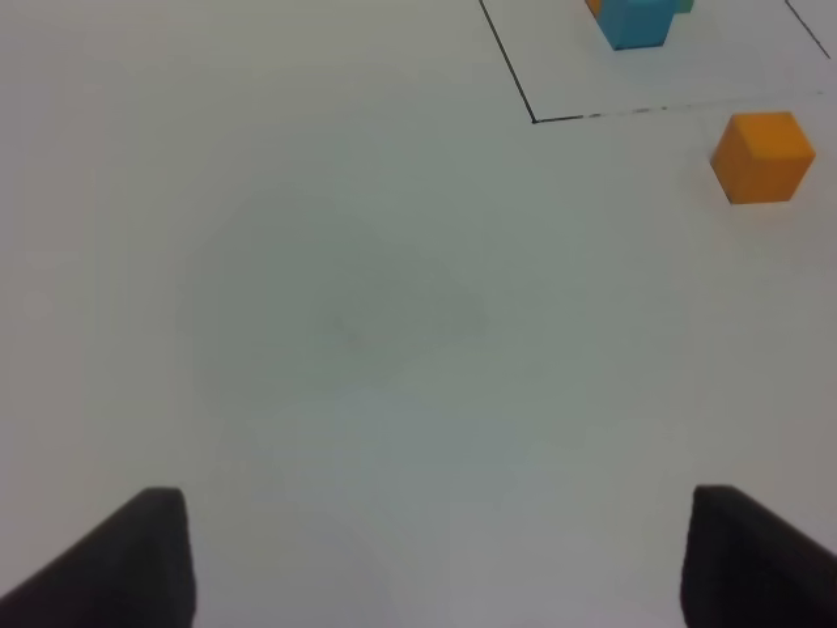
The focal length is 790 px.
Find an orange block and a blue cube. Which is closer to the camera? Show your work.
Orange block: pixel (763, 157), depth ≈ 47.2 cm
Blue cube: pixel (632, 22), depth ≈ 57.2 cm
Compare the depths: 47.2 < 57.2
Closer to the camera: orange block
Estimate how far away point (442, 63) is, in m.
0.567
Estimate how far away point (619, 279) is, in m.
0.456
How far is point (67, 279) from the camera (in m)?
0.431
